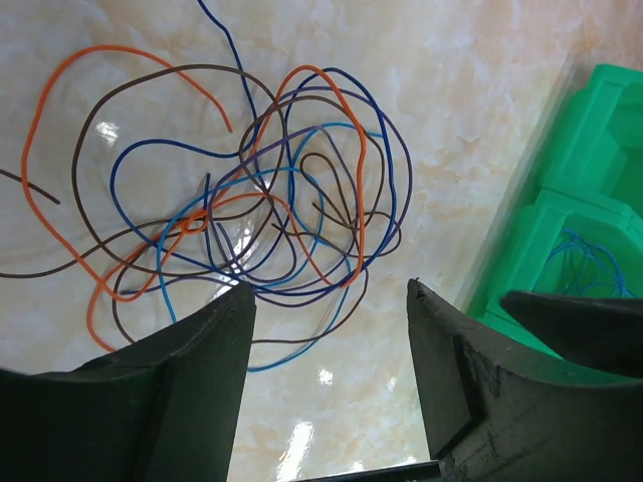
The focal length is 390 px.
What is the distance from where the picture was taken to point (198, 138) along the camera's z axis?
0.20 m

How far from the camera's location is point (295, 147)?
236mm

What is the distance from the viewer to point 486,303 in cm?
35.7

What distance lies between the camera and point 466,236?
0.35 meters

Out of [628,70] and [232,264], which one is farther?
[628,70]

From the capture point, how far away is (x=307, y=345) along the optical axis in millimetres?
284

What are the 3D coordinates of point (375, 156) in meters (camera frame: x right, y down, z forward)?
(0.033, -0.059, 0.270)

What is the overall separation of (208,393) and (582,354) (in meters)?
0.22

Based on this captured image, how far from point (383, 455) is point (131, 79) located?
36.7 cm

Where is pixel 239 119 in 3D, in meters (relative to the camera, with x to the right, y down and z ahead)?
(-0.047, -0.066, 0.213)

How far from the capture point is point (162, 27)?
18.2 cm

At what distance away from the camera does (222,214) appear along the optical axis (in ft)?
0.73

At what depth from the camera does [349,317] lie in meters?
0.30

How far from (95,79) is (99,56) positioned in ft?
0.03

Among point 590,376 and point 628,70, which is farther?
point 628,70

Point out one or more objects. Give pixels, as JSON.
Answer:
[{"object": "cables", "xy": [252, 201]}, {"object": "green tray", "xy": [593, 151]}]

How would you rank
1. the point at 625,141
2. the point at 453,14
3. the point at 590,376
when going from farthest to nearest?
1. the point at 625,141
2. the point at 453,14
3. the point at 590,376

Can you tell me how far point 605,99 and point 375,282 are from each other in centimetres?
26.1
